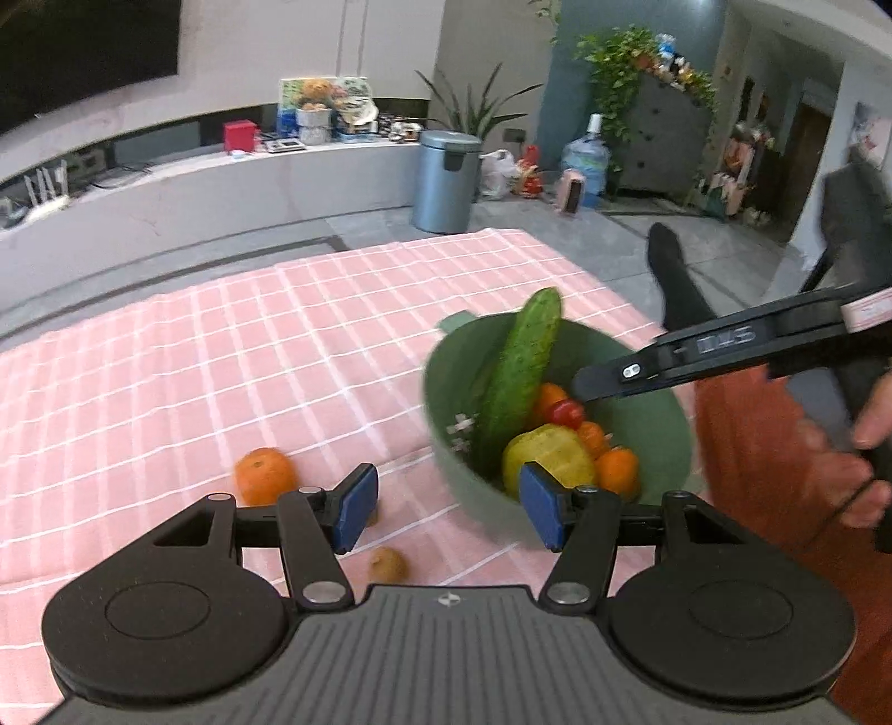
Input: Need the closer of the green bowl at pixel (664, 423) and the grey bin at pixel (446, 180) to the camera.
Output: the green bowl
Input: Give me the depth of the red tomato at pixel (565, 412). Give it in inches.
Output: approximately 11.5 inches
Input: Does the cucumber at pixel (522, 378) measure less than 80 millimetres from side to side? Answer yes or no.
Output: yes
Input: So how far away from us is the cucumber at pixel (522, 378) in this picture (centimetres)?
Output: approximately 29.4 centimetres
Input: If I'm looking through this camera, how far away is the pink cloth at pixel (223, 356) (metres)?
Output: approximately 0.364 metres
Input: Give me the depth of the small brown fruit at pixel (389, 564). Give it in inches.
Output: approximately 8.9 inches
